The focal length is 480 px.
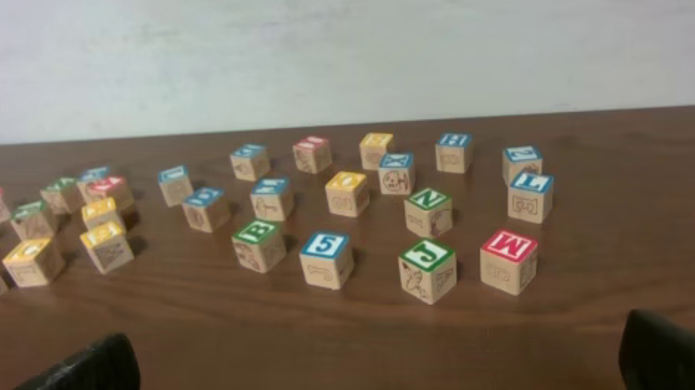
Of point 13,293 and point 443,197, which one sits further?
point 13,293

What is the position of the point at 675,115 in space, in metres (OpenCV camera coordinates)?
(0.373, -0.090, 0.525)

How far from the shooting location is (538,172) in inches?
16.92

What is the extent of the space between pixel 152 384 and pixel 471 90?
0.47 metres

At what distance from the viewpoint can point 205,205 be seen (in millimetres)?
449

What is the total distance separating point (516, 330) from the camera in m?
0.31

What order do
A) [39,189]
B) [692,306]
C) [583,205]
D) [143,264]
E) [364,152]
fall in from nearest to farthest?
[692,306]
[583,205]
[143,264]
[364,152]
[39,189]

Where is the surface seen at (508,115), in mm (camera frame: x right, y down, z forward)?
(203, -100, 590)

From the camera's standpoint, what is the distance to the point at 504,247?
33.0 cm

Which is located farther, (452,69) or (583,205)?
(452,69)

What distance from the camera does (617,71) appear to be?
0.54 m

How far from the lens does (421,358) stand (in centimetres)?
30.0

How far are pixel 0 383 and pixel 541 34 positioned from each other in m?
0.59

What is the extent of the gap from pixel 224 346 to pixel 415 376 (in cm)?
13.5

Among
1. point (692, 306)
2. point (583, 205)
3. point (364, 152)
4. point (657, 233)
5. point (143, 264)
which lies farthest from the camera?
point (364, 152)

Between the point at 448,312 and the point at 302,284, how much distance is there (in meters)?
0.12

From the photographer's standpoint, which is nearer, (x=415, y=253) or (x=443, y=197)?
(x=415, y=253)

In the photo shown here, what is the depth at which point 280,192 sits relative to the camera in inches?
17.66

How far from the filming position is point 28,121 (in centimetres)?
74.8

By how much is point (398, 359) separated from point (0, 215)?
48.9 cm

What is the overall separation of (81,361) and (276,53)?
57.1cm

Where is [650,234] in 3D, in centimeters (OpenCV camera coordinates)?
(23.7, 3.1, 36.3)

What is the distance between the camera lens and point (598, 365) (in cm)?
27.4
